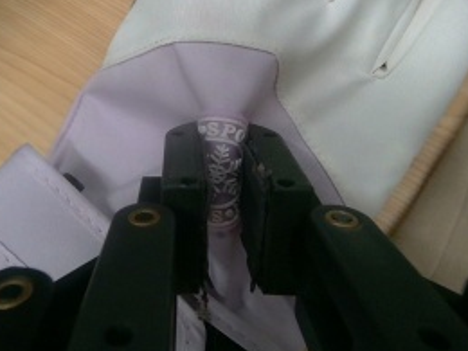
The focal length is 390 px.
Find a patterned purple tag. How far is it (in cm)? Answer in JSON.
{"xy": [222, 130], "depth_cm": 9.5}
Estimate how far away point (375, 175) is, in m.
0.12
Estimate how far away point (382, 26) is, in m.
0.11
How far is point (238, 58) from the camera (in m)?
0.09
